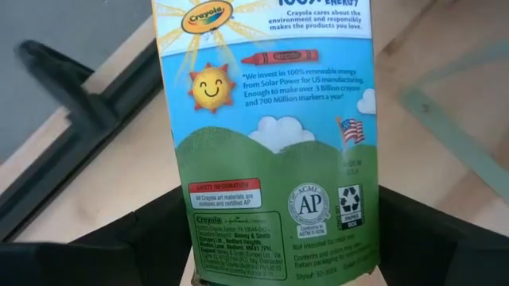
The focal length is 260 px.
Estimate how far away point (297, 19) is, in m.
0.076
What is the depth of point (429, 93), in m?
0.180
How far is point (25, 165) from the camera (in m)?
0.175
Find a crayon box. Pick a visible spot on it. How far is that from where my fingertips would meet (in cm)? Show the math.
Where the fingertips would meet: pixel (280, 190), depth: about 11.0 cm
Crayon box: pixel (270, 143), depth: about 7.4 cm
Ahead = object depth - fingertip depth = 7.4 - 11.0 = -3.6 cm
Right of the fingertips: about -0.6 cm
Down from the fingertips: about -2.0 cm
Total distance = sqrt(ahead^2 + right^2 + down^2) = sqrt((-3.6)^2 + (-0.6)^2 + (-2.0)^2) = 4.2 cm
